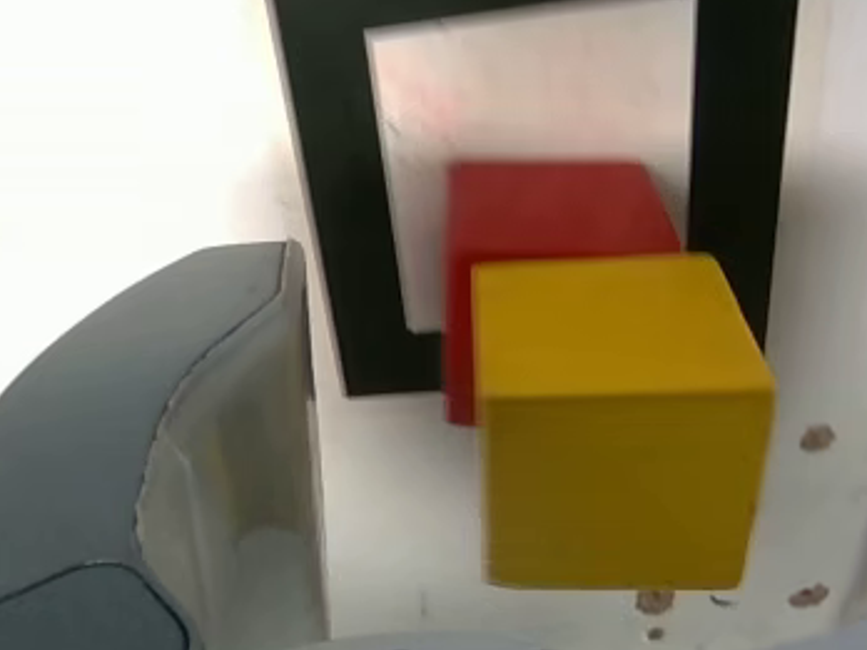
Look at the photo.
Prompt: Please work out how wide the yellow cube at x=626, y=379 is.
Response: 4.0 cm

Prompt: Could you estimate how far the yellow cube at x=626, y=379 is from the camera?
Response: 13.8 cm

